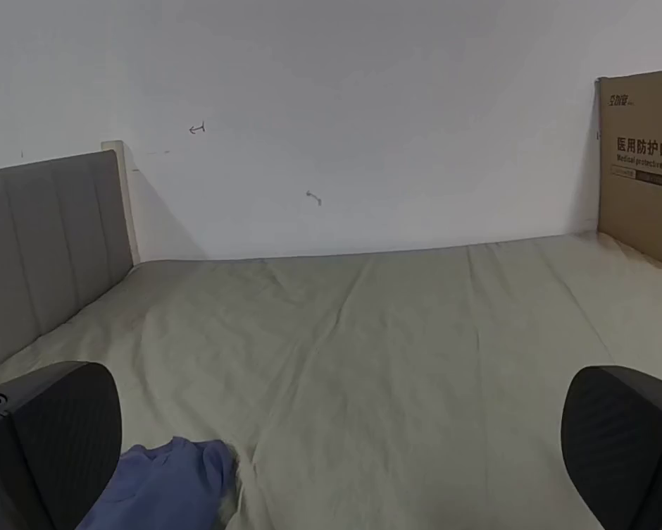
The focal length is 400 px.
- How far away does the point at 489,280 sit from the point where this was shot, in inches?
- 35.2 inches
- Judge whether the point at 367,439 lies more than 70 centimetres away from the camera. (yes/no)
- no
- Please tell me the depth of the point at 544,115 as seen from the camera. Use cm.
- 104.2 centimetres
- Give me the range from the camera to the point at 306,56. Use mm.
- 1008 millimetres
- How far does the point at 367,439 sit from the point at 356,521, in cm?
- 12.4 centimetres
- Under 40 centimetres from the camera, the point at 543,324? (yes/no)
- no
